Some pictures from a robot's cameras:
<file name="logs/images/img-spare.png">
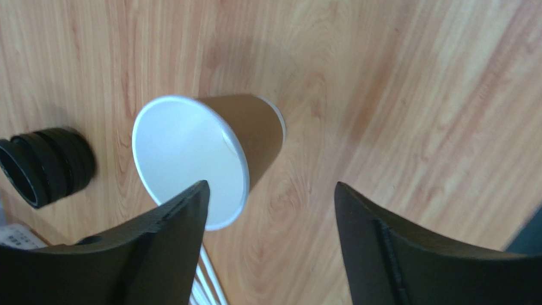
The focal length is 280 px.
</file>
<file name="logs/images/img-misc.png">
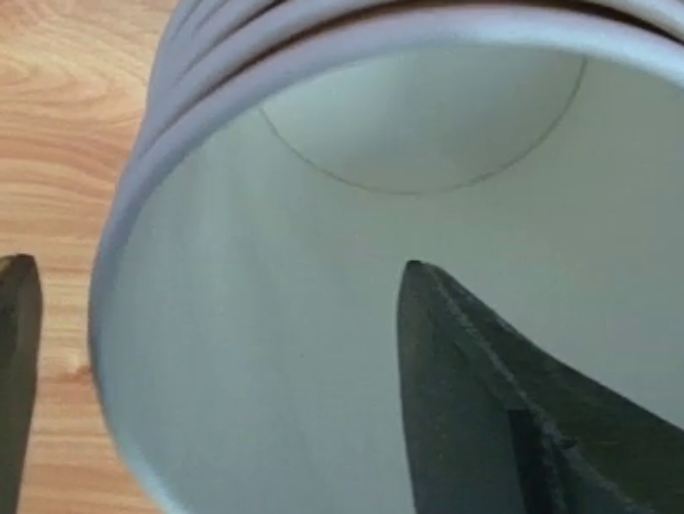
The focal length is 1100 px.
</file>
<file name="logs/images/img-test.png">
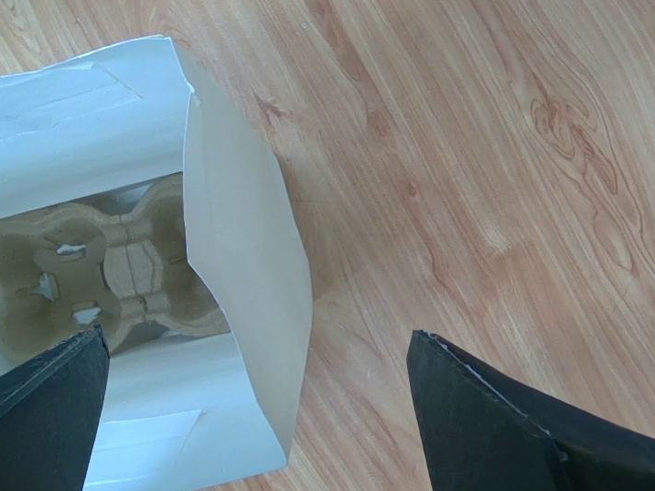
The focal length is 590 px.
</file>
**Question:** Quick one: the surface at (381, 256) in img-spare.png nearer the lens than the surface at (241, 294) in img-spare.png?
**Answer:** yes

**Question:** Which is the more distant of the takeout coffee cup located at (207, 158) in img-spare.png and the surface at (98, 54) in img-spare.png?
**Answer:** surface at (98, 54) in img-spare.png

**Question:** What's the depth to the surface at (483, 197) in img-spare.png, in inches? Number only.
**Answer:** 7.5

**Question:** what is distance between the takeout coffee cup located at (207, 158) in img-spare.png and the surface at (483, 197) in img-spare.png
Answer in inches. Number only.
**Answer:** 7.5

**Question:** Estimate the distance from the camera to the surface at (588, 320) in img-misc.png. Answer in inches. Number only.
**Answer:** 7.2

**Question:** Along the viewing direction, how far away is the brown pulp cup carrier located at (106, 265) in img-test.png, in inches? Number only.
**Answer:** 15.4

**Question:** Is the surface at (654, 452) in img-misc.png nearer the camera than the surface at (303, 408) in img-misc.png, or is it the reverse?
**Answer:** surface at (654, 452) in img-misc.png

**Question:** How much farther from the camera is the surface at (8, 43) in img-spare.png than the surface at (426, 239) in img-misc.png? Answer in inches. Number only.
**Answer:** 5.9

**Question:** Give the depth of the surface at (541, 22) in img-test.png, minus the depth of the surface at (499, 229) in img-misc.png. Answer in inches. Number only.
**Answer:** 8.1

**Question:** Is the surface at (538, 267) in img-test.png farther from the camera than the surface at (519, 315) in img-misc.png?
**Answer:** yes

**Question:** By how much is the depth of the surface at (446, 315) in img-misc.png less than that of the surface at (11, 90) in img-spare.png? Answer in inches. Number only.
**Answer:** 10.7

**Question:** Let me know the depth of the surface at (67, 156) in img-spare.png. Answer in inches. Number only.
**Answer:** 13.2

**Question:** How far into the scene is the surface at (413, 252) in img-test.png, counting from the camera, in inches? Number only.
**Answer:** 16.4

